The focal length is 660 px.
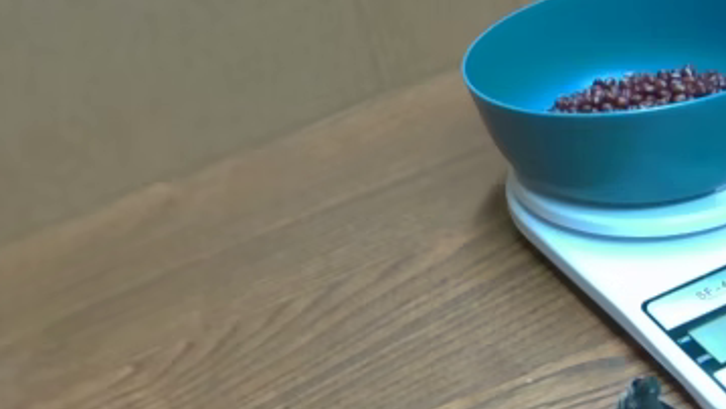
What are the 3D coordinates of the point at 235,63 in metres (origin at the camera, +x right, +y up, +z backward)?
(-0.115, 0.126, -0.581)

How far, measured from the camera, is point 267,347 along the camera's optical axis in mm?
370

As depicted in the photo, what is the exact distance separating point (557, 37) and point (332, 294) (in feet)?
0.68

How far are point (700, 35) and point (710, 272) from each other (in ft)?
0.52

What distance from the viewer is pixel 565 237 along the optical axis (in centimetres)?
34.4

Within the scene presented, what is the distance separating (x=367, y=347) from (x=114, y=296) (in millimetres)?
210

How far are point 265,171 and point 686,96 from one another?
1.052 ft

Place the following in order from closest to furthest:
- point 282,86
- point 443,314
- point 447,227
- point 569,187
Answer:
point 569,187 → point 443,314 → point 447,227 → point 282,86

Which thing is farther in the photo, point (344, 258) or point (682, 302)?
point (344, 258)

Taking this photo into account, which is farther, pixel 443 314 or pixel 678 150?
pixel 443 314

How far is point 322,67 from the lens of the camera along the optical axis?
0.60 meters

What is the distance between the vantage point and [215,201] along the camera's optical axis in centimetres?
53.8

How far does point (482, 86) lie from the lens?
36.8cm

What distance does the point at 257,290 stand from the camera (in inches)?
16.44

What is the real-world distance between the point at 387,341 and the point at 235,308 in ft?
0.36

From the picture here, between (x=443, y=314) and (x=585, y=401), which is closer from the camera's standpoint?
(x=585, y=401)

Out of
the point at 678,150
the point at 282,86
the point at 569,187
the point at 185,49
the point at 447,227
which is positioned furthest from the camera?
the point at 282,86

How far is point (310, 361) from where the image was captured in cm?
35.1

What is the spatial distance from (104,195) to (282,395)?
0.35 metres

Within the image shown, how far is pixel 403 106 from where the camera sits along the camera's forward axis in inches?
23.09

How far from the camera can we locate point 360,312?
372mm

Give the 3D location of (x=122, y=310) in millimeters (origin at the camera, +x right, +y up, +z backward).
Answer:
(-165, -73, -439)

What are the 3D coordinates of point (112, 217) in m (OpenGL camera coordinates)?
(-0.224, -0.012, -0.568)
